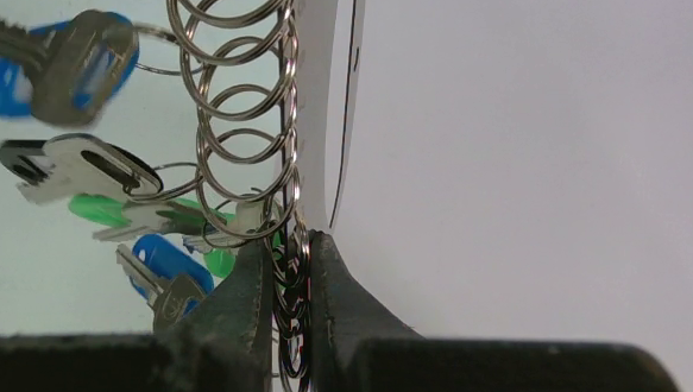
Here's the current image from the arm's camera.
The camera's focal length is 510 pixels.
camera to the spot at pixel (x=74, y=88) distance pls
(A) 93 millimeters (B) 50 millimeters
A
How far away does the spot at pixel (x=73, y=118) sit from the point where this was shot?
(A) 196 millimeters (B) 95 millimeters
B
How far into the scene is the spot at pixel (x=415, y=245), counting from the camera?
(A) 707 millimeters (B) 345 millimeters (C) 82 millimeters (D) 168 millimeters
A
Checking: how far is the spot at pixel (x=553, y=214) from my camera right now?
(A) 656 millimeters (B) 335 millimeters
A
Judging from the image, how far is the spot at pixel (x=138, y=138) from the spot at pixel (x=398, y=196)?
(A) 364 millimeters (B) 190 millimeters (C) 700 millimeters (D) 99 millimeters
A
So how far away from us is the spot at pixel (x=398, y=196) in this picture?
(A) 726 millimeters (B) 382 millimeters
A
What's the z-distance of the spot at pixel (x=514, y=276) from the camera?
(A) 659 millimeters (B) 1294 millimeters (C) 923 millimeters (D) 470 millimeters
A
